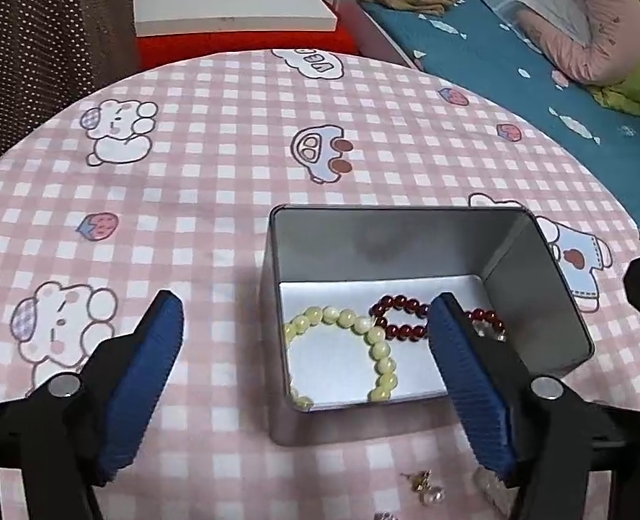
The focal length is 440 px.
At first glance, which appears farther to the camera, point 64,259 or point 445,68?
point 445,68

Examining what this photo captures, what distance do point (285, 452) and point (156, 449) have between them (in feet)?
0.199

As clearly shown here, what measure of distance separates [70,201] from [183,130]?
105 millimetres

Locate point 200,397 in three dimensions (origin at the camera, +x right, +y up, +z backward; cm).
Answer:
(-5.8, -7.0, -20.7)

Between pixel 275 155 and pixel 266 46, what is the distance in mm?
1018

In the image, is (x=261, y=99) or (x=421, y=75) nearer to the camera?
(x=261, y=99)

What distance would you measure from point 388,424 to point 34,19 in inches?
28.11

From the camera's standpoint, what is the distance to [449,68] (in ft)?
3.392

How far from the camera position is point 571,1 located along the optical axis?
1126 millimetres

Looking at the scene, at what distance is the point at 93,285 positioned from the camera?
0.750 ft

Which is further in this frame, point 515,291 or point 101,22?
point 101,22

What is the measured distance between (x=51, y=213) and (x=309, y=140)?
198 millimetres

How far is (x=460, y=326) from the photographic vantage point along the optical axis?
0.331ft

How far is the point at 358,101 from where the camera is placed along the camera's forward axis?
0.376m

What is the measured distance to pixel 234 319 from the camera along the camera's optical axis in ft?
0.774

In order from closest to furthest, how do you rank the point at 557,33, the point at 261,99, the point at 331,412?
the point at 331,412, the point at 261,99, the point at 557,33

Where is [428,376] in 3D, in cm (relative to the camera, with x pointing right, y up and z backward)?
(5.9, -6.5, -23.3)

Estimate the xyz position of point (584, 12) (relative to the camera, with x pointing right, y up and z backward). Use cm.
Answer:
(88.8, 76.5, -109.5)

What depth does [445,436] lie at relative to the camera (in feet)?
0.707

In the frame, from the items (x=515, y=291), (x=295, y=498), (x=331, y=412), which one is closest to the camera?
(x=331, y=412)

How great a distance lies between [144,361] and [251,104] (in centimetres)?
30.3

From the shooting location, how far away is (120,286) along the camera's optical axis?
0.763ft

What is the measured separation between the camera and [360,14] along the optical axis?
1259 millimetres
